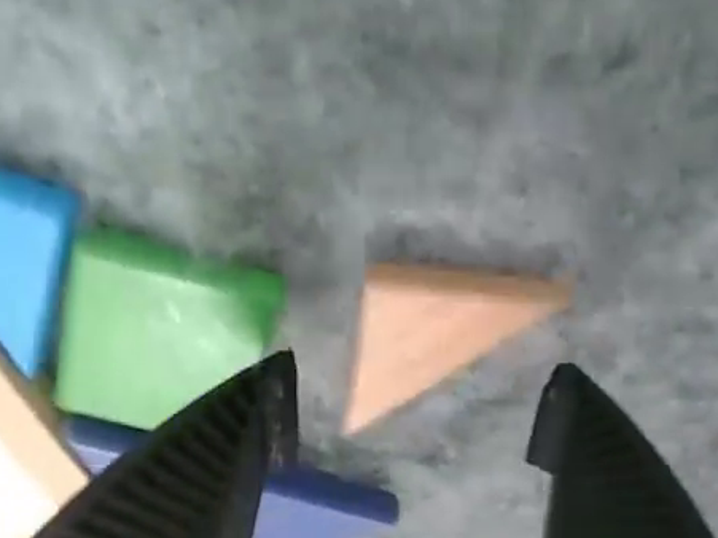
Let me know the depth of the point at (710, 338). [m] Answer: 0.130 m.
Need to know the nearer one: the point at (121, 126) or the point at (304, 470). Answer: The point at (121, 126).
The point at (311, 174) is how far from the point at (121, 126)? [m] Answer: 0.031 m.
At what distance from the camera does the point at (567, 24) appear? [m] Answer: 0.107 m.
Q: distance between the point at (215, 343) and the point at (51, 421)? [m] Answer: 0.035 m.
